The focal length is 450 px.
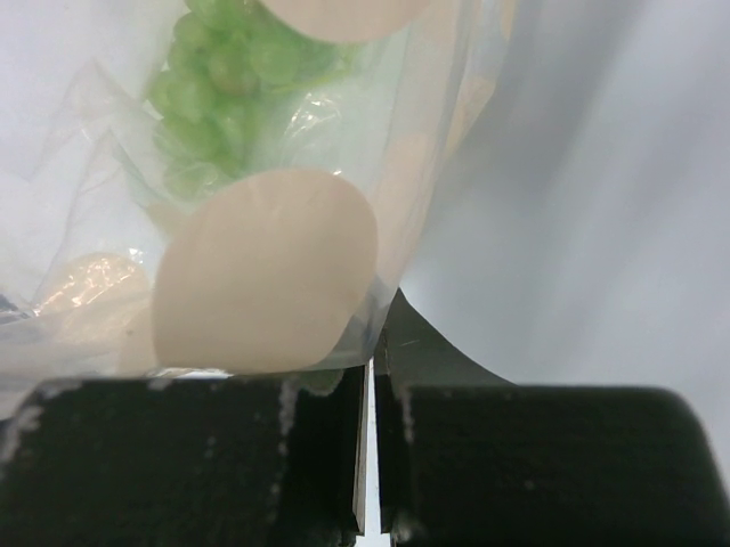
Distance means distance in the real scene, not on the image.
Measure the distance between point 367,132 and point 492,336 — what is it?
9.7 cm

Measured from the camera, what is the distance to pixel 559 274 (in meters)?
0.17

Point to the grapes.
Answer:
[212, 97]

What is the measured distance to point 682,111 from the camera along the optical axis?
0.492ft

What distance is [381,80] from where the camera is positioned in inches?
7.29

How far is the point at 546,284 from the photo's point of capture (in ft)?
0.55

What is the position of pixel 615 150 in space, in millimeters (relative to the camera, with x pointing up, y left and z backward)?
(38, -81, -157)

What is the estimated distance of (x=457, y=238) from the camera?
0.18 meters

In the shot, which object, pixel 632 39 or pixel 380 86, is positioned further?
pixel 380 86

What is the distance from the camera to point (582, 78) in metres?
0.16

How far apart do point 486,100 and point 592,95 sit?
0.121ft

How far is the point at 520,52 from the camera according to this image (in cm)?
16.9

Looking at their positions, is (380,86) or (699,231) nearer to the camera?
(699,231)

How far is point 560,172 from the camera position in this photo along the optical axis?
0.16 m

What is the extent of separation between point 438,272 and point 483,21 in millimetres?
97

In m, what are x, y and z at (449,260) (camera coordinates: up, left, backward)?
(0.001, -0.028, -0.180)

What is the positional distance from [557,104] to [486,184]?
3.7 cm
